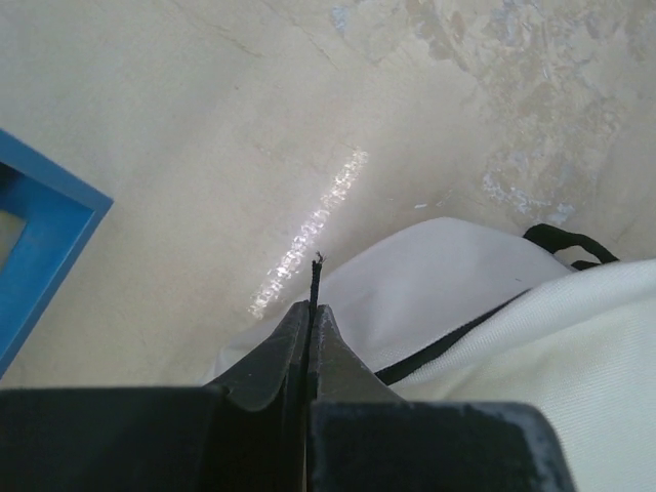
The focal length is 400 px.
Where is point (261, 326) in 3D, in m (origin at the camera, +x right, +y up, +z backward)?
(-0.048, -0.051, -0.263)

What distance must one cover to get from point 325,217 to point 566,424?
0.611ft

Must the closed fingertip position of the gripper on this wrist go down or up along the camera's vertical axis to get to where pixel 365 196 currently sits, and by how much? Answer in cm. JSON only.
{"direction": "up", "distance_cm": 6.3}

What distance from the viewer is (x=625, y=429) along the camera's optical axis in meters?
0.151

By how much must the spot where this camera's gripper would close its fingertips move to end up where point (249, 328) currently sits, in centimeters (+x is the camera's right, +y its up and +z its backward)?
(-4.8, -2.8, -11.7)

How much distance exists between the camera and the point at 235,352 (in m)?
0.258

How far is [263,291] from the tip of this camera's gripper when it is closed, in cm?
12.9

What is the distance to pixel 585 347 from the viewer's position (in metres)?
0.155

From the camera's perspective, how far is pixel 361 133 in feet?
0.971

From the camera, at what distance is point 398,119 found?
11.86 inches

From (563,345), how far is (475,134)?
0.198 metres

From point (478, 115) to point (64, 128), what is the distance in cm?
30.1

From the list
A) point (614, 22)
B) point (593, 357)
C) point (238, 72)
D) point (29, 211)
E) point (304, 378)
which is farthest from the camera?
point (614, 22)

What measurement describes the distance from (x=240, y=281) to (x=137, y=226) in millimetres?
78

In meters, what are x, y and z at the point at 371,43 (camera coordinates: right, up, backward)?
(0.029, 0.160, -0.309)

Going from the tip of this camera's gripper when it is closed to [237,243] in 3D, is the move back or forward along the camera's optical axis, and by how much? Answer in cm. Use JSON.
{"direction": "forward", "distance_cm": 12.5}

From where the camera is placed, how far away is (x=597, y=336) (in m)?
0.156

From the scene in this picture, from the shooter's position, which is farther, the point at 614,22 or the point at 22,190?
the point at 614,22

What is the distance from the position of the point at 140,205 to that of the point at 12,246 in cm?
7.7

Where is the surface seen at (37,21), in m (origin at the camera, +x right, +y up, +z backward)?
(-0.211, 0.162, -0.282)

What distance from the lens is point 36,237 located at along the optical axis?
0.247 meters

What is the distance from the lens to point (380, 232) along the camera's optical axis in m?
0.285

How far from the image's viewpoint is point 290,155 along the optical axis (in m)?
0.287

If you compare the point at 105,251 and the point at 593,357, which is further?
the point at 105,251

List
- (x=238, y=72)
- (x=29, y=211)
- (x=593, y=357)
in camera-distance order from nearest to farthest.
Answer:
(x=593, y=357)
(x=29, y=211)
(x=238, y=72)

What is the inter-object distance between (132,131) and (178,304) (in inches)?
4.95

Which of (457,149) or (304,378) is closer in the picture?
(304,378)
